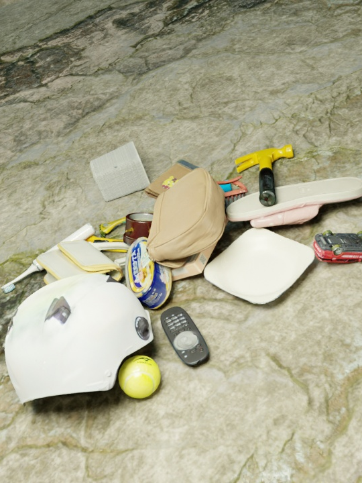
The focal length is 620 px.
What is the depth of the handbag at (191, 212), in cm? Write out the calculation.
Opposite edges: (184, 175), (184, 263)
Physical size across the view ≈ 16.2 cm
Apparent size = 263 − 175 = 88 px
Distance = focal length × physical size ÷ apparent size = 620 × 16.2 ÷ 88 = 114.1 cm
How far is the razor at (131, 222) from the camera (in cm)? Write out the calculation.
Opposite edges: (99, 225), (151, 225)
Physical size across the view ≈ 11.0 cm
Apparent size = 151 − 99 = 52 px
Distance = focal length × physical size ÷ apparent size = 620 × 11.0 ÷ 52 = 131.2 cm
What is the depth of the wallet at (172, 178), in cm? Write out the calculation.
Opposite edges: (147, 194), (190, 163)
Physical size across the view ≈ 12.1 cm
Apparent size = √((190 − 147)² + (194 − 163)²) = 53 px
Distance = focal length × physical size ÷ apparent size = 620 × 12.1 ÷ 53 = 141.5 cm
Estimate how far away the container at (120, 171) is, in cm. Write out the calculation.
Opposite edges: (95, 182), (142, 162)
Physical size across the view ≈ 11.6 cm
Apparent size = √((142 − 95)² + (182 − 162)²) = 51 px
Distance = focal length × physical size ÷ apparent size = 620 × 11.6 ÷ 51 = 141.0 cm
